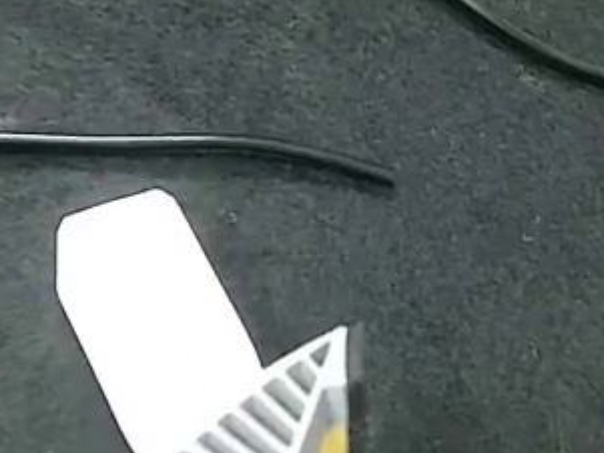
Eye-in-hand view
which farther point (474, 119) or point (283, 407): point (474, 119)
point (273, 333) camera distance: 19.1 centimeters
depth diff point (354, 7) - point (348, 275): 3.5 centimeters
distance from camera to point (478, 427): 18.9 centimeters
point (478, 427) to point (474, 119) straight line: 7.8 centimeters
point-to-point distance point (57, 89)–point (283, 407): 12.1 centimeters
point (273, 333) distance from point (348, 275): 2.1 centimeters
